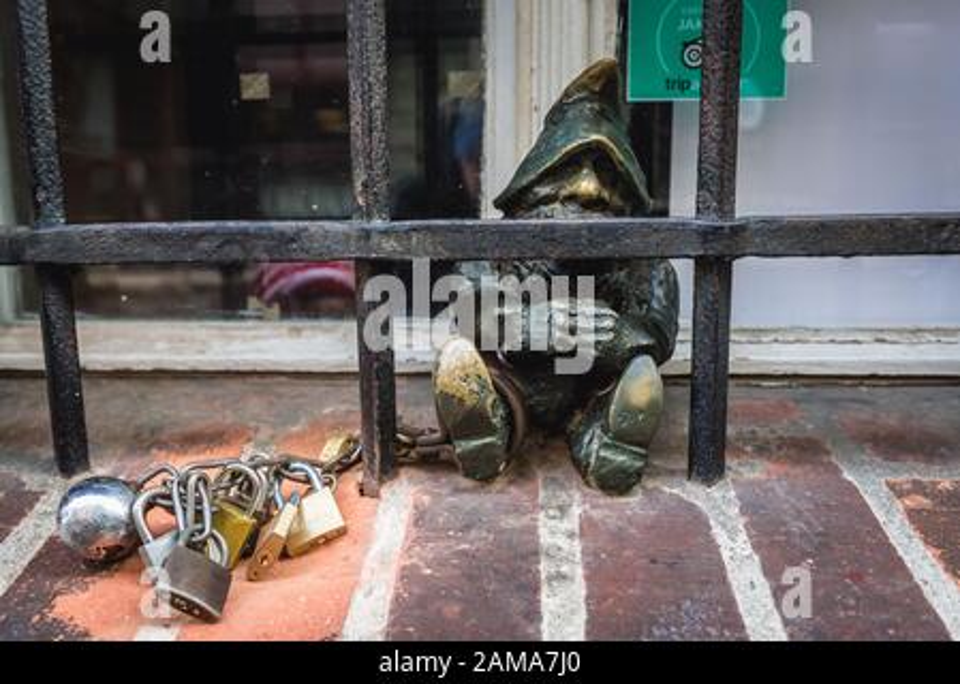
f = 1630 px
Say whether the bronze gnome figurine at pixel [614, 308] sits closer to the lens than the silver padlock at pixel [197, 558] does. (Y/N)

N.

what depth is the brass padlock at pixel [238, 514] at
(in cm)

Approximately 81.2 cm.

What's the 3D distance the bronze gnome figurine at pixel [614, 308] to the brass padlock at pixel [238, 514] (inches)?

Approximately 9.8 in.

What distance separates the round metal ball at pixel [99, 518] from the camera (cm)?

Approximately 79.7 cm.

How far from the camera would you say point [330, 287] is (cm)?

Approximately 120.6 cm.

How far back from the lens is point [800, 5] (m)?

Approximately 1.069 m.

